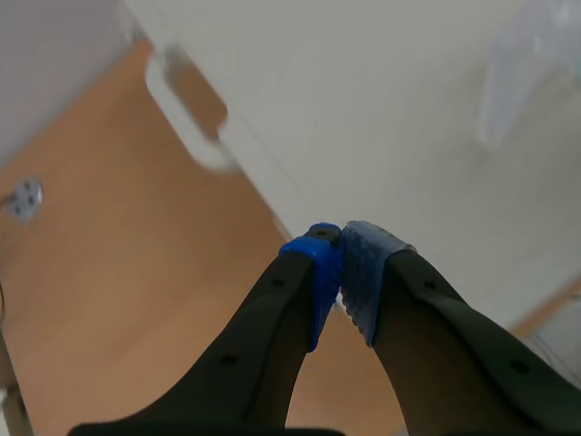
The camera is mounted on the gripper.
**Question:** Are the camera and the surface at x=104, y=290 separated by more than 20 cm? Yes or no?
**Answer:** yes

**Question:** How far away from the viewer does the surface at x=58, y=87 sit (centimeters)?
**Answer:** 66.7 cm or so.

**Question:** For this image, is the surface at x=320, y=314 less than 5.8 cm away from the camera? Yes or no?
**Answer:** no

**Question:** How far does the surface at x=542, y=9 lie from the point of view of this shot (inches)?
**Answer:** Roughly 9.8 in from the viewpoint.

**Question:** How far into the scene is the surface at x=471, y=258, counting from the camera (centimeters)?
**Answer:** It's roughly 21.5 cm from the lens.

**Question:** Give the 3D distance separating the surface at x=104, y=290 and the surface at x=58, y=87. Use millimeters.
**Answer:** Just about 350 mm.

